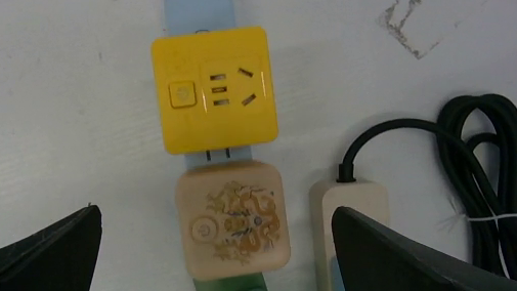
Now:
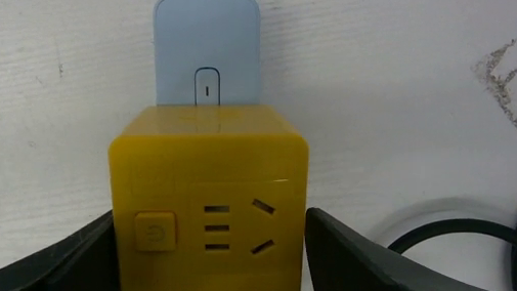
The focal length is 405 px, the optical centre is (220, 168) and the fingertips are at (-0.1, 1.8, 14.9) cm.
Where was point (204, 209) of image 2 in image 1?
[210, 77]
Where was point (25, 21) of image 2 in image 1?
[72, 25]
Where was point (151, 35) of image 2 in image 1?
[162, 24]
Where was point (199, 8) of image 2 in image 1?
out of view
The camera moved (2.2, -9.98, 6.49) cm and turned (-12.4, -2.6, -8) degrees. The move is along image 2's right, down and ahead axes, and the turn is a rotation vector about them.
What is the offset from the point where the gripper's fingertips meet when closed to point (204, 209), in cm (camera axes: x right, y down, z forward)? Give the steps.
Same point in image 1: (210, 77)
Lens distortion: small
Without the rotation = (210, 77) rotated by (12.4, 2.6, 8) degrees = (249, -20)
Disparity in y = -20 − 209 = -229 px
Pixels from centre = -20 − 168 = -188 px
Depth = (focal length × move down − pixels from centre × move ahead) / disparity = (405 × (-9.98) − (-188) × 6.49) / (-229) = (-4041.9 − (-1220.12)) / (-229) = -2821.78 / (-229) = 12.3 cm
Right of the camera = (x − centre x) × depth / focal length = (204 − 220) × 12.3 / 405 = -0.5 cm
Down from the camera = (y − centre y) × depth / focal length = (209 − 168) × 12.3 / 405 = 1.2 cm
Offset = (right, down, depth) − fingertips = (-0.5, 1.2, 12.3) − (-0.1, 1.8, 14.9) = (-0.4, -0.6, -2.6) cm
Between the fingers? no
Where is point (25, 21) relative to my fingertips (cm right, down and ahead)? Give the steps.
Same point in image 1: (72, 25)
Lens distortion: small
Without the rotation = (72, 25) rotated by (12.4, 2.6, 8) degrees = (107, -101)
Disparity in y = -101 − 21 = -122 px
Pixels from centre = -101 − 168 = -269 px
Depth = (focal length × move down − pixels from centre × move ahead) / disparity = (405 × (-9.98) − (-269) × 6.49) / (-122) = (-4041.9 − (-1745.81)) / (-122) = -2296.09 / (-122) = 18.8 cm
Right of the camera ≈ -9.2 cm
Down from the camera ≈ -6.9 cm
Offset = (right, down, depth) − fingertips = (-9.2, -6.9, 18.8) − (-0.1, 1.8, 14.9) = (-9.1, -8.7, 3.9) cm
Between the fingers? no
